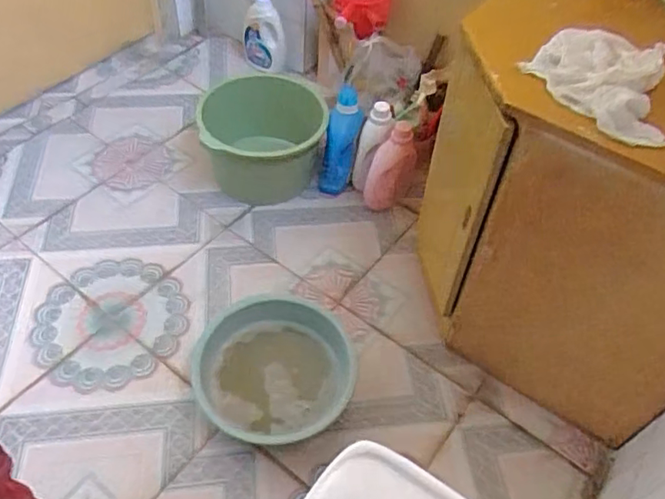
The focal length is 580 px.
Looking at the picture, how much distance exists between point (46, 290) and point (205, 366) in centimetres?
50.0

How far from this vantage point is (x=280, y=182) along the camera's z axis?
163.3cm

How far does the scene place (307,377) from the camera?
51.89 inches

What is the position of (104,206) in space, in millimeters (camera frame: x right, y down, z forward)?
(-674, -128, 1718)

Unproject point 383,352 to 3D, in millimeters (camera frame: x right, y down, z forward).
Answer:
(124, 251, 1442)

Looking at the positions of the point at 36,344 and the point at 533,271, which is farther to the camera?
the point at 36,344

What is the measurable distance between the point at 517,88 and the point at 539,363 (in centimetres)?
59.1

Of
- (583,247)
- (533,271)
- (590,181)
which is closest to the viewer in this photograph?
(590,181)

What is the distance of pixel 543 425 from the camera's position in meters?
1.305

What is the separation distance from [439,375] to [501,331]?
0.640 ft

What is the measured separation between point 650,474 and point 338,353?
0.637 meters

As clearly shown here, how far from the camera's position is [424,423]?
1.308 meters

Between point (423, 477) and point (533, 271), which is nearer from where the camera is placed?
point (423, 477)

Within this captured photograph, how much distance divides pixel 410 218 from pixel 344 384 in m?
0.540

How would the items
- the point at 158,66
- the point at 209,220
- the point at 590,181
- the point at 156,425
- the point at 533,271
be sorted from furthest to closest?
the point at 158,66
the point at 209,220
the point at 156,425
the point at 533,271
the point at 590,181

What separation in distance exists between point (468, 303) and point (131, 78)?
1553mm

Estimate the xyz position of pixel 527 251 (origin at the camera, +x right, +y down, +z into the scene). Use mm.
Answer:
(374, 4, 1121)

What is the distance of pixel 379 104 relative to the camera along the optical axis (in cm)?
160.1

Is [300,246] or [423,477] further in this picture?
[300,246]

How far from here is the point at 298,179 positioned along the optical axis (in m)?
1.599

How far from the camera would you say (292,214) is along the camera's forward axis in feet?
5.375

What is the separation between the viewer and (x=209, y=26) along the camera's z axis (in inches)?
91.99

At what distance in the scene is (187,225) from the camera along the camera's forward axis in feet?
5.469
